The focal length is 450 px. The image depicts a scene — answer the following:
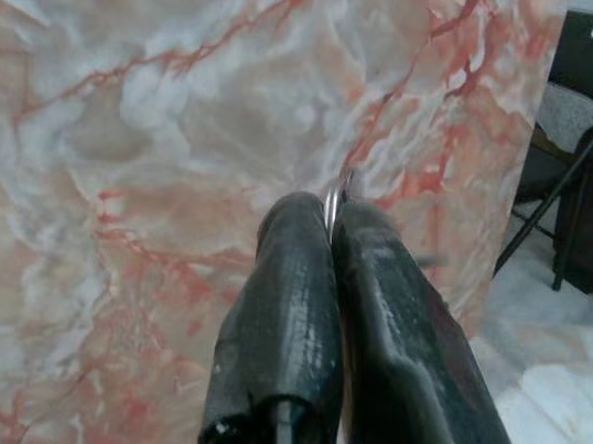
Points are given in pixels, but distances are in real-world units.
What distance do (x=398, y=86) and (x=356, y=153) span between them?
8.7 centimetres

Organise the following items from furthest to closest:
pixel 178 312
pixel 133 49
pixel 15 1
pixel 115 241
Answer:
pixel 178 312, pixel 115 241, pixel 133 49, pixel 15 1

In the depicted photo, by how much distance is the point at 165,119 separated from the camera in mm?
388

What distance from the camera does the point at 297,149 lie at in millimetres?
468

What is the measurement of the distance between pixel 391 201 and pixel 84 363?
40.1 cm

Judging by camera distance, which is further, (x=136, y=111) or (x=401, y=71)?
(x=401, y=71)

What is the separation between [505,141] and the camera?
2.070 feet

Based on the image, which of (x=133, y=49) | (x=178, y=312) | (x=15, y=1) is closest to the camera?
(x=15, y=1)

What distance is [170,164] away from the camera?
411 mm

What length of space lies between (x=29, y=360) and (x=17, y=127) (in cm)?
23.9

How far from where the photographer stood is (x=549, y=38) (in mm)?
574

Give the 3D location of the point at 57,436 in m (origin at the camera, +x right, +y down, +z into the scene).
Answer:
(-0.268, 0.240, 0.505)

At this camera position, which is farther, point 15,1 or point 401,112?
point 401,112

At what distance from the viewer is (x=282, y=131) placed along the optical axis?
0.450 m

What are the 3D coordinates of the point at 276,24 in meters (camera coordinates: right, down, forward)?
(-0.019, -0.178, 0.393)

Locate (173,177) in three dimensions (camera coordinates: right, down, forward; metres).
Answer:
(-0.117, -0.043, 0.418)

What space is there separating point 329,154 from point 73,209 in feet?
0.857

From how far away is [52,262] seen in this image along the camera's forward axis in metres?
0.403

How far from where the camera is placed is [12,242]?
0.378 m

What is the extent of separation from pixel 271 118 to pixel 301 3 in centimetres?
10.7

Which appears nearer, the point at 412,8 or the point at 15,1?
the point at 15,1

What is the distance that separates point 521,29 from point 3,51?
1.806 feet

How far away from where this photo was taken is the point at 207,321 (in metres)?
0.525
